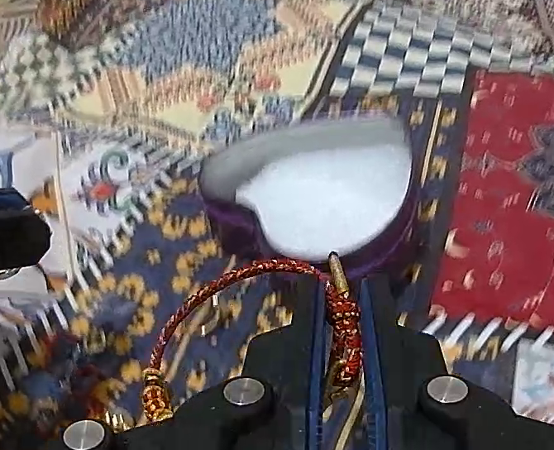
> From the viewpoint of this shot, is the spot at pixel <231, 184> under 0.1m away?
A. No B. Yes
A
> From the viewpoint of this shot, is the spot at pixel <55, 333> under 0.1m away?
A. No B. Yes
A
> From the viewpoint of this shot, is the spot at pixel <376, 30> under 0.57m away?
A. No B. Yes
B
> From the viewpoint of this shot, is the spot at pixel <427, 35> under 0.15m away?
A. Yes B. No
B
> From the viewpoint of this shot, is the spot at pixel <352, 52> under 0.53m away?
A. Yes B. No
A
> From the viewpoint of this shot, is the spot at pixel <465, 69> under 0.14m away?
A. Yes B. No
B
